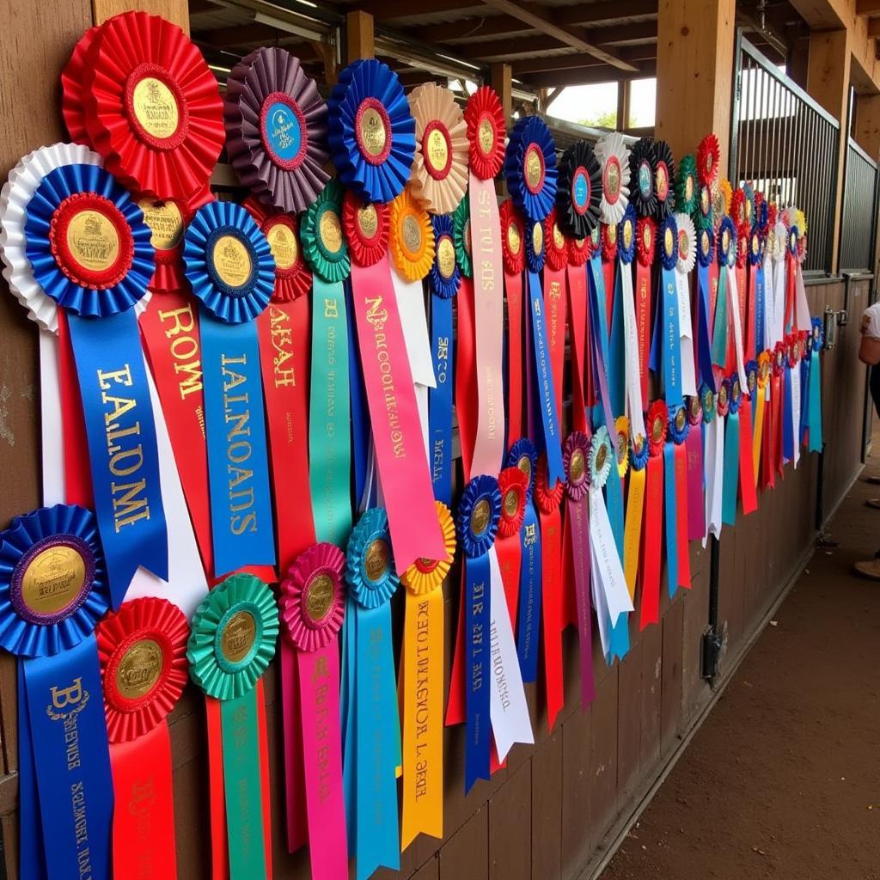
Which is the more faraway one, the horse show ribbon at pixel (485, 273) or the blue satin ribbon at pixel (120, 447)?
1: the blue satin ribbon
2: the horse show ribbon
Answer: 2
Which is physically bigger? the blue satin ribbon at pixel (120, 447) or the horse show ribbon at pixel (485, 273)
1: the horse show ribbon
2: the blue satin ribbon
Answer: 1
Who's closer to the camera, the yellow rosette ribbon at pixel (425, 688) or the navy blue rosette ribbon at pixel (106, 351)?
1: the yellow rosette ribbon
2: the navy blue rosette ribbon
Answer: 2
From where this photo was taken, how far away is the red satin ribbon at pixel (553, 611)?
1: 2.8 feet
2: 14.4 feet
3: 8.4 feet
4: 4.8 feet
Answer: 4
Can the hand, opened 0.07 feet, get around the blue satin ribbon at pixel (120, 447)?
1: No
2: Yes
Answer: 1
